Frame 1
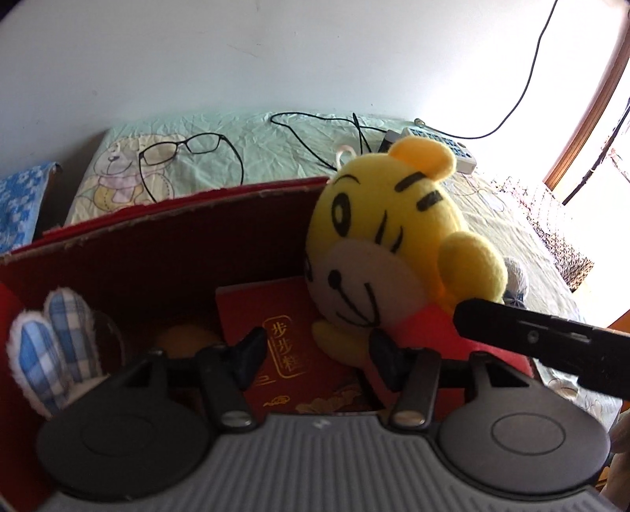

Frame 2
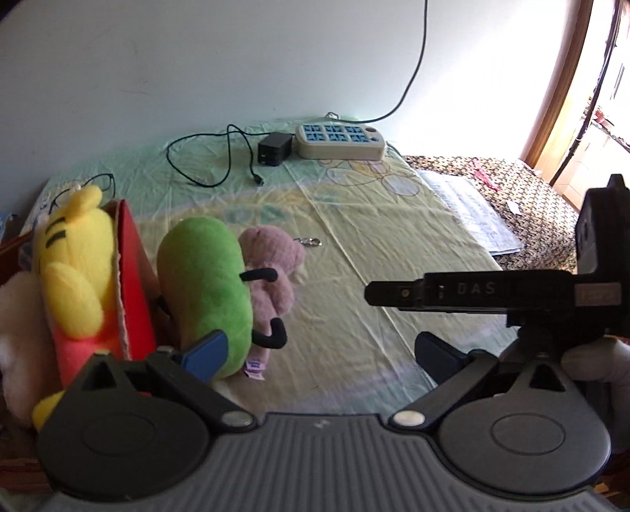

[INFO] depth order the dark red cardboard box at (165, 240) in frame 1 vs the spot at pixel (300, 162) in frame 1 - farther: The spot at pixel (300, 162) in frame 1
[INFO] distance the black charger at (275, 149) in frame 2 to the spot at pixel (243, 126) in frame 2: 191 millimetres
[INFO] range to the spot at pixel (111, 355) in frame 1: 147 millimetres
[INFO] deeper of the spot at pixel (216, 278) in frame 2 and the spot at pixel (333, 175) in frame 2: The spot at pixel (333, 175) in frame 2
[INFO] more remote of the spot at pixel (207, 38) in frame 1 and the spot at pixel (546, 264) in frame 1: The spot at pixel (546, 264) in frame 1
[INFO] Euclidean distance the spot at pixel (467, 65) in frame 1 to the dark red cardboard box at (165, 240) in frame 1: 774 millimetres
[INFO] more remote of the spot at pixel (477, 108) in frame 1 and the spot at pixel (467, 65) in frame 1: The spot at pixel (477, 108) in frame 1
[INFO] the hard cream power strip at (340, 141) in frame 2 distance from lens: 492 millimetres
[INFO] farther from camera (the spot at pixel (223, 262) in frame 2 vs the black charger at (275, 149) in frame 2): The black charger at (275, 149) in frame 2
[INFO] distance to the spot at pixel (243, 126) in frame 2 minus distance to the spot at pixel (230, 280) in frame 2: 375 millimetres
